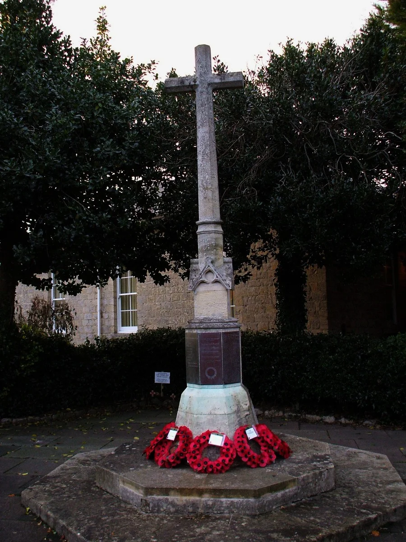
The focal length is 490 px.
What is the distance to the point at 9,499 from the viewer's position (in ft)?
17.0

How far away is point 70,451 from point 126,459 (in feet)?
6.88

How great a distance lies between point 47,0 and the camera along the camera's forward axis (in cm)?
869

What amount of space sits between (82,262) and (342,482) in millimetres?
5251

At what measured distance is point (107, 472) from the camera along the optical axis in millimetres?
4949

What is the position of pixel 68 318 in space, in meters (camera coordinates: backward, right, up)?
(-15.59, -4.26, -1.49)

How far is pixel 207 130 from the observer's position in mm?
5508

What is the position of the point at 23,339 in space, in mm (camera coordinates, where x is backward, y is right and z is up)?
(-9062, -3306, -1268)

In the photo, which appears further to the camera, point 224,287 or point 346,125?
point 346,125

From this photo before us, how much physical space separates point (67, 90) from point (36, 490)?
18.8ft

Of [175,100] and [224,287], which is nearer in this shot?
[224,287]

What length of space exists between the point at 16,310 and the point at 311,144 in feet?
46.8

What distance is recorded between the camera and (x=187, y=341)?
17.9ft

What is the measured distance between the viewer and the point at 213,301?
209 inches

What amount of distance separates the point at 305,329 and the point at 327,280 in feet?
5.95

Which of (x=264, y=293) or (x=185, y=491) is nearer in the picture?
(x=185, y=491)

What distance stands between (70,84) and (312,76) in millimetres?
3930

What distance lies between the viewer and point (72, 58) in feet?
29.5

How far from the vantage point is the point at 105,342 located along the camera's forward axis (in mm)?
10781

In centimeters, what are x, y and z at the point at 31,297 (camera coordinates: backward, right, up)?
(-2002, -697, -109)

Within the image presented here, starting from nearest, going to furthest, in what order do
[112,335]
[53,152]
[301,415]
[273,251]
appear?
[53,152], [301,415], [273,251], [112,335]

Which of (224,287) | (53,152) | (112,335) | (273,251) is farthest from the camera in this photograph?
(112,335)

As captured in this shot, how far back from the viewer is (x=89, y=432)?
8.23m
